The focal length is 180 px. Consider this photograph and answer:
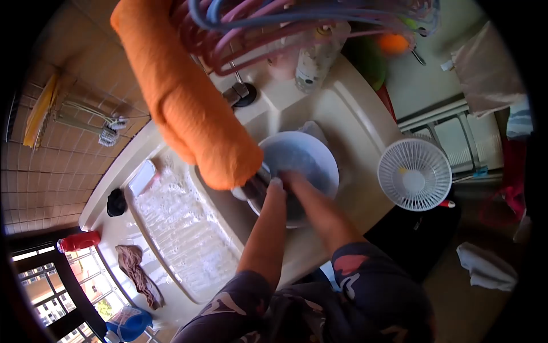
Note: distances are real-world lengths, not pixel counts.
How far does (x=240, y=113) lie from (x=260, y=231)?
0.30 meters

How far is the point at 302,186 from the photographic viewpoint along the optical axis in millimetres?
492

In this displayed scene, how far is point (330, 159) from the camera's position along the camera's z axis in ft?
1.57

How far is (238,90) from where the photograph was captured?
0.40 m

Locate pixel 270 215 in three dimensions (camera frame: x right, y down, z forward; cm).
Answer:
(0.0, 9.1, 39.8)

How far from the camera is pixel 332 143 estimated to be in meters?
0.63

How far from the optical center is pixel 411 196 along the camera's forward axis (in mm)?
358

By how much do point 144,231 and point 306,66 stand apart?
67.7 centimetres

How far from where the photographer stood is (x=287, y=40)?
32.1 centimetres

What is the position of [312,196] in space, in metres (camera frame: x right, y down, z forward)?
(0.108, 0.053, 0.446)

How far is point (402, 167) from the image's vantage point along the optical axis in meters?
0.34

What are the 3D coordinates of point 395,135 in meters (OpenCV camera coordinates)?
(0.385, -0.126, 0.433)

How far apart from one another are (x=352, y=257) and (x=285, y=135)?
40.2 cm

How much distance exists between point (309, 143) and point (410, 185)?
322 mm

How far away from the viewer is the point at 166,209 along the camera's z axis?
0.47m

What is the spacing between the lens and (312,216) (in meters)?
0.40
